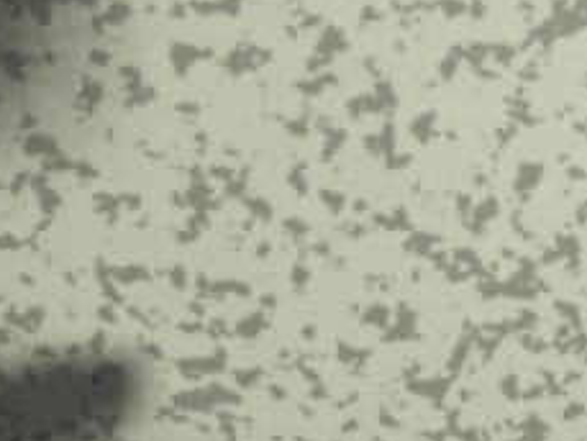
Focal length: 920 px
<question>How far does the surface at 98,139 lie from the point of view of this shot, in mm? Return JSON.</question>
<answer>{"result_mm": 128}</answer>
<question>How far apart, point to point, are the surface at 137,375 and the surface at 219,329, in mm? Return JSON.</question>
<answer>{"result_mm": 15}</answer>
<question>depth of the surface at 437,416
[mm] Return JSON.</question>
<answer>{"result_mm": 140}</answer>
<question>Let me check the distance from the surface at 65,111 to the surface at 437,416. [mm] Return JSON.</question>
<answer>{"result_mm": 70}</answer>
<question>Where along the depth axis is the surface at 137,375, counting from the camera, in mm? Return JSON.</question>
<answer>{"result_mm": 139}</answer>
